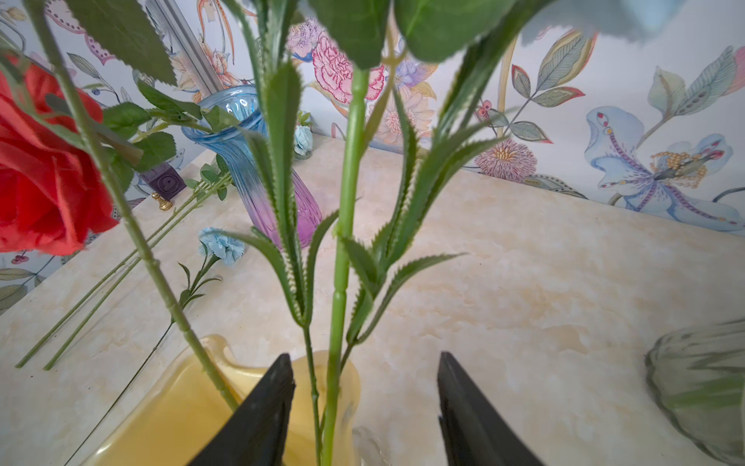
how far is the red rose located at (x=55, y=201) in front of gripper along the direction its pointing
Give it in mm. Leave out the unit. 42
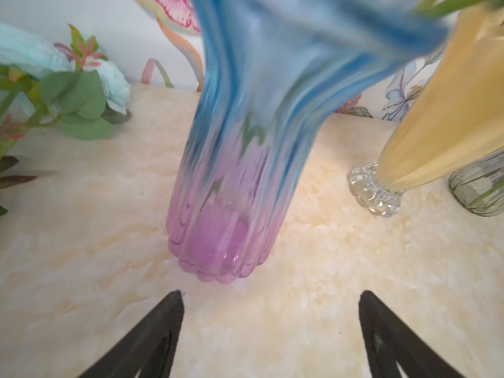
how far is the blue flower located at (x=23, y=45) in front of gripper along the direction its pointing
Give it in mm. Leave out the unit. 141
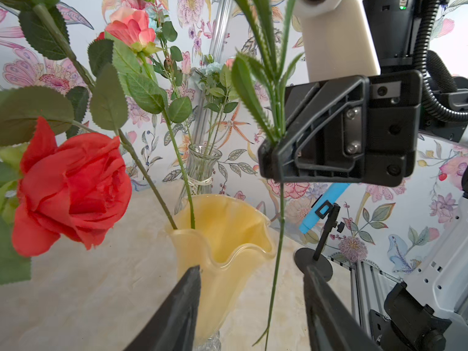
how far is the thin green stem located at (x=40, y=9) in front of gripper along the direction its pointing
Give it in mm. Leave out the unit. 119
